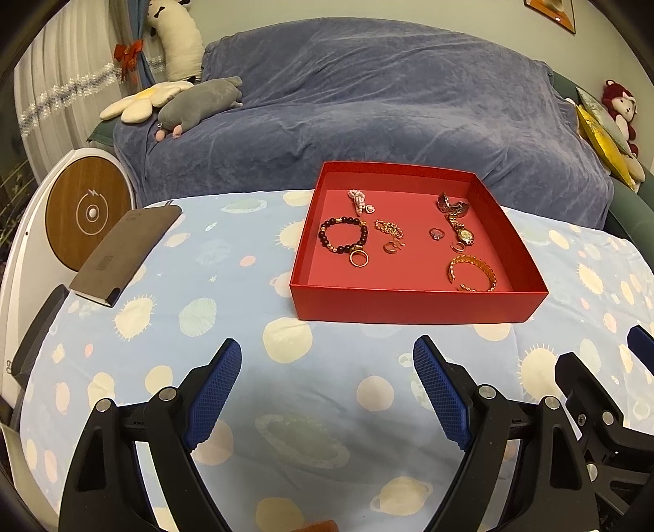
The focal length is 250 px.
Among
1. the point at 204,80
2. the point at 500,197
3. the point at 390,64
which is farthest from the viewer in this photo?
the point at 204,80

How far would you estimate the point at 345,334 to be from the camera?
21.9 cm

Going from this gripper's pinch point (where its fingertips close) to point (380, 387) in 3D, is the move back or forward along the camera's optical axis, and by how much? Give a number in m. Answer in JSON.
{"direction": "forward", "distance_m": 0.053}

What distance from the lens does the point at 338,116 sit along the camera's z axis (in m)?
0.719

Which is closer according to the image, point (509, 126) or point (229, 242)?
point (229, 242)

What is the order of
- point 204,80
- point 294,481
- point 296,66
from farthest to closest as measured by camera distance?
point 204,80, point 296,66, point 294,481

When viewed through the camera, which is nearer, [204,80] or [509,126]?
[509,126]

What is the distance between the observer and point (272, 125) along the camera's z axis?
0.720m

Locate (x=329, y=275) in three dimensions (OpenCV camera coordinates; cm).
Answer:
(0.1, 0.0, 26.5)

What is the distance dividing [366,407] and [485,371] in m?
0.111

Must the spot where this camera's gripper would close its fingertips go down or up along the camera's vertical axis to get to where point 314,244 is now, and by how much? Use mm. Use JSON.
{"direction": "up", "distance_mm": 70}

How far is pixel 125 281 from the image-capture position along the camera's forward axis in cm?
26.7

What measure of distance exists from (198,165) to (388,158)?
66.4 centimetres

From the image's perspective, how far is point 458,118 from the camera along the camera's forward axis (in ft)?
2.358

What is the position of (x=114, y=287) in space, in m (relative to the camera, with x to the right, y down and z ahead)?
(-0.287, 0.017, 0.249)

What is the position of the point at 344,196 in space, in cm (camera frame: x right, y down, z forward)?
(2.4, -11.8, 36.7)

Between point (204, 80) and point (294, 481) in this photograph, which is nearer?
point (294, 481)

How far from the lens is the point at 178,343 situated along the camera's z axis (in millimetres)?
215

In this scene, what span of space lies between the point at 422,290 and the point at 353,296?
2.09 inches

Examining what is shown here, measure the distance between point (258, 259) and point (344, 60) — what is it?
1079 mm

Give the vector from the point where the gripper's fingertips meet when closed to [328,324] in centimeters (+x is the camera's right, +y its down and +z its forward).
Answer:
(0.0, 1.0, 9.6)

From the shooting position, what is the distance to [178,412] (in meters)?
0.057

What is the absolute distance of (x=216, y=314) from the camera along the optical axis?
23.8 cm

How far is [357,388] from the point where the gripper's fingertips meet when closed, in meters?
0.080

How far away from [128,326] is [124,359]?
0.149 ft

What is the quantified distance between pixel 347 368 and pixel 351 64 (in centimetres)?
117.7

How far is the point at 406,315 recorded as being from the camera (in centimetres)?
20.9
